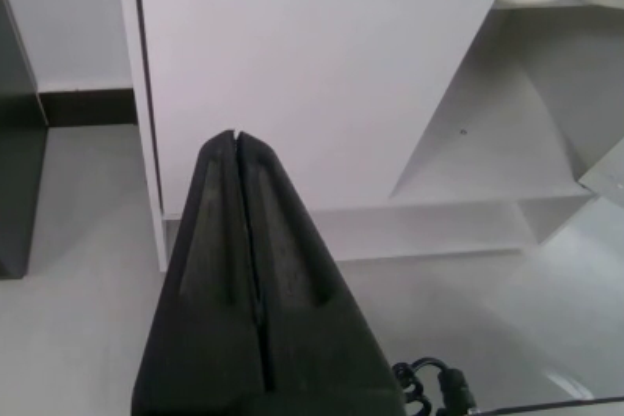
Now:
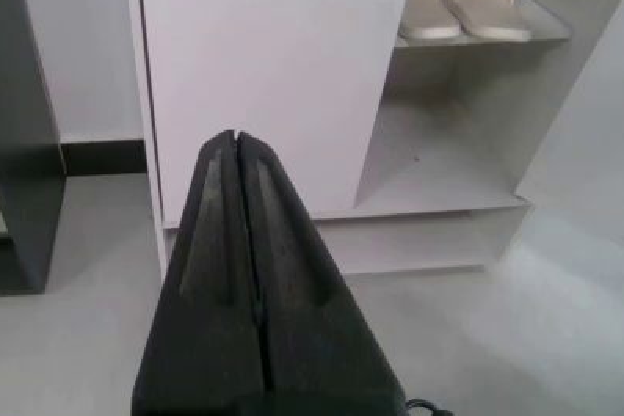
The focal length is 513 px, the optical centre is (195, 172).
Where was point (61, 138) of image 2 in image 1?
[40, 87]
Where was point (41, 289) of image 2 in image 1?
[20, 273]
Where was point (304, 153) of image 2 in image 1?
[340, 143]
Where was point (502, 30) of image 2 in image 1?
out of view
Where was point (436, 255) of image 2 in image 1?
[471, 238]
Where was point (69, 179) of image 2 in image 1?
[52, 131]
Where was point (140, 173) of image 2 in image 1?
[133, 126]
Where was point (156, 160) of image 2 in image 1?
[154, 152]
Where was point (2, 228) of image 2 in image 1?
out of view
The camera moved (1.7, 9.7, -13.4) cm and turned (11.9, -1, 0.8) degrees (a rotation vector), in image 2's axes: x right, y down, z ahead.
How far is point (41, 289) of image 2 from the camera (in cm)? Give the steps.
Same point in image 1: (20, 273)
Lens distortion: small
Without the rotation = (20, 273) rotated by (-11.9, 1, -0.8) degrees = (21, 392)
Parallax in y = 392 - 289 = 103 px
Pixels from centre = 392 - 172 = 220 px
Depth = (focal length * move down - pixels from centre * move ahead) / parallax = (513 * 9.7 - 220 * (-13.4)) / 103 = (4976.1 - (-2948)) / 103 = 7924.1 / 103 = 76.9 cm
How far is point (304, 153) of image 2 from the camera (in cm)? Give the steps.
Same point in image 1: (340, 143)
Lens distortion: small
Without the rotation = (340, 143) rotated by (-11.9, 1, -0.8) degrees = (352, 248)
Parallax in y = 248 - 153 = 95 px
Pixels from centre = 248 - 172 = 76 px
Depth = (focal length * move down - pixels from centre * move ahead) / parallax = (513 * 9.7 - 76 * (-13.4)) / 95 = (4976.1 - (-1018.4)) / 95 = 5994.5 / 95 = 63.1 cm
